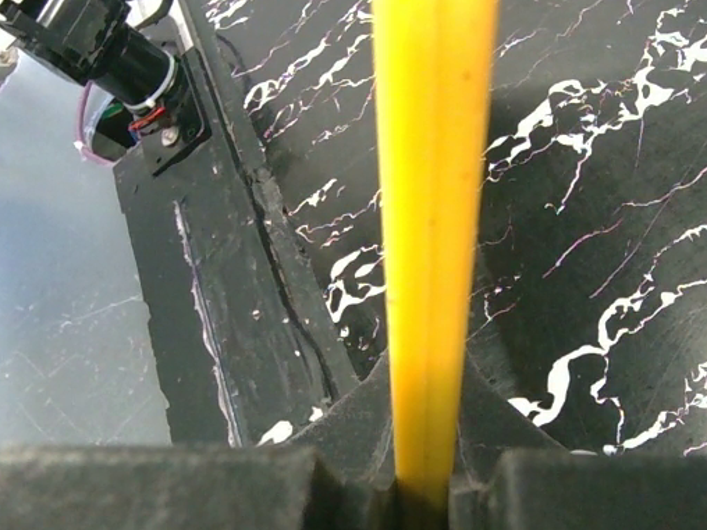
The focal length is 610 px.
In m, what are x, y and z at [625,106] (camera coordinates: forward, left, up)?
(0.336, -0.160, 0.093)

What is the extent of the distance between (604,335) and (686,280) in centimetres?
5.0

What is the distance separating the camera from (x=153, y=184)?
0.567m

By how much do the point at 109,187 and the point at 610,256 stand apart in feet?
1.564

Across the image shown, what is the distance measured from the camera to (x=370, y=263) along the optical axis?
0.402m

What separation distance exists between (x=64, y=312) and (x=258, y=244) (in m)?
0.223

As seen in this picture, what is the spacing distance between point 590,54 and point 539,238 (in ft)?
0.410

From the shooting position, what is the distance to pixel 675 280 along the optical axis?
289 millimetres

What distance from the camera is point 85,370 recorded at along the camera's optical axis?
53.0 cm

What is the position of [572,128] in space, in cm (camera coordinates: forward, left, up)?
(35.0, -13.3, 8.3)

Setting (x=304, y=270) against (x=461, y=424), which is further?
(x=304, y=270)

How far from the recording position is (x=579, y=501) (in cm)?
3.1

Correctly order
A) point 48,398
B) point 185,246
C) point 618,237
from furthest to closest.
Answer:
point 48,398, point 185,246, point 618,237

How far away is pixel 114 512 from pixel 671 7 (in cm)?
40.4

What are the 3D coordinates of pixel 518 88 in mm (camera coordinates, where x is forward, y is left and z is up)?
(383, -108, 115)

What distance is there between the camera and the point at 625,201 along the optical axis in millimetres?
317

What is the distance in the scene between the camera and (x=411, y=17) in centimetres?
4.5

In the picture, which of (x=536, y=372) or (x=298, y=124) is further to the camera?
(x=298, y=124)

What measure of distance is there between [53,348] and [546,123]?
0.461 metres

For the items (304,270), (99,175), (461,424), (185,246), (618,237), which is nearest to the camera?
(461,424)

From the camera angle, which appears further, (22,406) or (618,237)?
(22,406)

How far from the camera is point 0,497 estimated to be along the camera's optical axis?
3.6cm

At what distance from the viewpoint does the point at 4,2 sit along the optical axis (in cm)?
47.9
